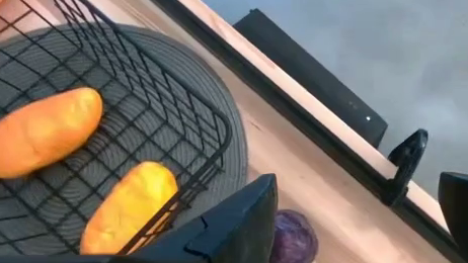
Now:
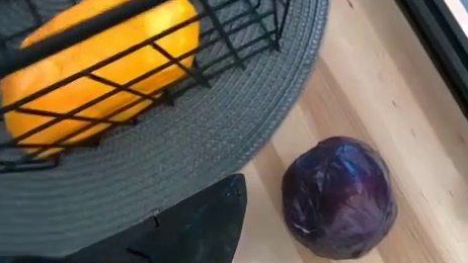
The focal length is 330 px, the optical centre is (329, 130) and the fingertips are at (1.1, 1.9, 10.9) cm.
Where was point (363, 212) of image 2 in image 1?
[295, 247]
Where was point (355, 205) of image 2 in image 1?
[289, 246]
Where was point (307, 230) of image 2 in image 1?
out of view
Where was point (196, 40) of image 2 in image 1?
[178, 189]
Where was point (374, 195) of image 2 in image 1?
[297, 237]
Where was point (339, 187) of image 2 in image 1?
[279, 239]
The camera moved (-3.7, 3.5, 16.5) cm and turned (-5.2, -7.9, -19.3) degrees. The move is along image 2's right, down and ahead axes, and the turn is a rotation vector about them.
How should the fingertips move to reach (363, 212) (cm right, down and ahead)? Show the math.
Match in image 1: (295, 247)
Lens distortion: small
With the camera's turn undone = (295, 247) rotated by (5.2, 7.9, 19.3) degrees = (310, 204)
Parallax in x = 310 - 363 = -53 px
Pixels from centre = 310 - 329 = -19 px
Depth = (focal length · move right - pixels from centre · move ahead) / parallax = (330 · (-3.7) - (-19) · 16.5) / (-53) = (-1221 - (-313.5)) / (-53) = -907.5 / (-53) = 17.1 cm
Right of the camera = (x - centre x) · depth / focal length = (363 - 329) · 17.1 / 330 = 1.8 cm
Down from the camera = (y - centre y) · depth / focal length = (212 - 130) · 17.1 / 330 = 4.2 cm
Offset = (right, down, depth) - fingertips = (1.8, 4.2, 17.1) - (1.1, 1.9, 10.9) = (0.7, 2.3, 6.2) cm
Between the fingers? no
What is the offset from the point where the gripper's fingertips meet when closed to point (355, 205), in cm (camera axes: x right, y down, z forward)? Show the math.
Match in image 1: (289, 246)
Lens distortion: small
With the camera's turn undone = (289, 246) rotated by (5.2, 7.9, 19.3) degrees = (305, 201)
Parallax in x = 305 - 355 = -50 px
Pixels from centre = 305 - 329 = -24 px
Depth = (focal length · move right - pixels from centre · move ahead) / parallax = (330 · (-3.7) - (-24) · 16.5) / (-50) = (-1221 - (-396)) / (-50) = -825 / (-50) = 16.5 cm
Right of the camera = (x - centre x) · depth / focal length = (355 - 329) · 16.5 / 330 = 1.3 cm
Down from the camera = (y - centre y) · depth / focal length = (205 - 130) · 16.5 / 330 = 3.8 cm
Offset = (right, down, depth) - fingertips = (1.3, 3.8, 16.5) - (1.1, 1.9, 10.9) = (0.2, 1.9, 5.6) cm
Between the fingers? no
